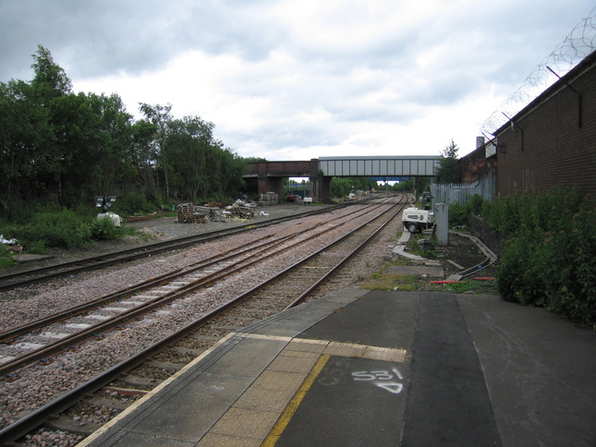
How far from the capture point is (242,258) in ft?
46.2

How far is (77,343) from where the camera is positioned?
615 centimetres

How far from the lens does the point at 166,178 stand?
40.6 meters

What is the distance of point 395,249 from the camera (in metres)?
15.8

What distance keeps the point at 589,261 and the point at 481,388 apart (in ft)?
9.44

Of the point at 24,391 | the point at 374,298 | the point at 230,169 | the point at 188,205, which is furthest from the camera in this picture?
the point at 230,169

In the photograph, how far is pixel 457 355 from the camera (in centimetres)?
479

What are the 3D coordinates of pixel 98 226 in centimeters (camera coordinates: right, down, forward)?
(-884, 14, 1769)

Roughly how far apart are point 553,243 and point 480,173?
20.5 metres

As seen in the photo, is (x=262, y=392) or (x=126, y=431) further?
(x=262, y=392)

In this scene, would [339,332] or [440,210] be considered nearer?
[339,332]

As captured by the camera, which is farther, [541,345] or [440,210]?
[440,210]

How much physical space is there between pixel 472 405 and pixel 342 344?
74.5 inches

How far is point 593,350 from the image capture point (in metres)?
4.81

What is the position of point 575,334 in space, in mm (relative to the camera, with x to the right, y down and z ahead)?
(3733, 1499, 5375)

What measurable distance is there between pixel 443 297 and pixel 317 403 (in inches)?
194

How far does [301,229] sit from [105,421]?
2029cm

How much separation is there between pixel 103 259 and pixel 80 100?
1637 centimetres

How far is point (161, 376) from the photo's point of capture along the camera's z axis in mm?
5137

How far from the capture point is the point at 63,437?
382 cm

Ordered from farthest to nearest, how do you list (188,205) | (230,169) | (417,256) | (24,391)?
(230,169)
(188,205)
(417,256)
(24,391)

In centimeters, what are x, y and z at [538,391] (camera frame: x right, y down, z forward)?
(234, 163, 388)

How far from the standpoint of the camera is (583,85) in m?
8.93
